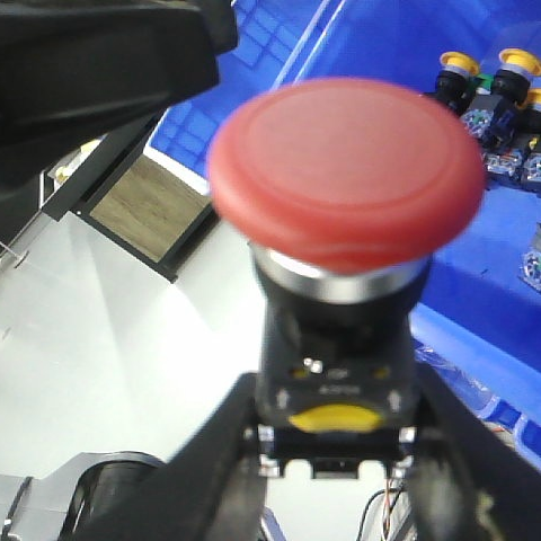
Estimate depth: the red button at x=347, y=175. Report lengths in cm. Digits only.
7.5
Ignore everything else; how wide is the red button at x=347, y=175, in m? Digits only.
0.038
